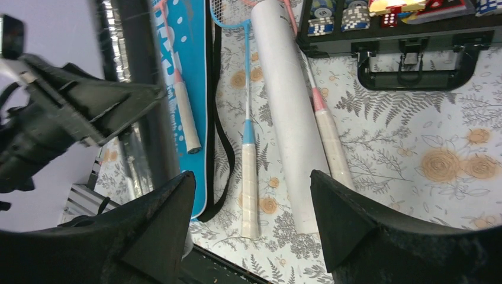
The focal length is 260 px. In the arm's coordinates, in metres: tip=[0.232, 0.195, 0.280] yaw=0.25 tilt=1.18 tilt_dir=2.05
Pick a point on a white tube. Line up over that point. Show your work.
White tube: at (295, 126)
Going straight down, the gripper lands at: (343, 195)
Error right in the picture ≈ -0.047 m
Error up in the picture ≈ 0.098 m
Picture right, in the arm's axes = (cos(yaw), sin(yaw)) = (cos(0.25), sin(0.25)) = (0.969, 0.247)
Picture up, in the arm's axes = (-sin(yaw), cos(yaw)) = (-0.247, 0.969)
Move = error right × picture right + error up × picture up = -0.047 × (0.969, 0.247) + 0.098 × (-0.247, 0.969) = (-0.070, 0.083) m
New position = tip + move = (0.232, 0.195) + (-0.070, 0.083) = (0.162, 0.278) m
Distance to move = √((-0.070)² + 0.083²) = 0.109 m
Lined up before moving (within 0.02 m)? 0.109 ≥ 0.02, so no
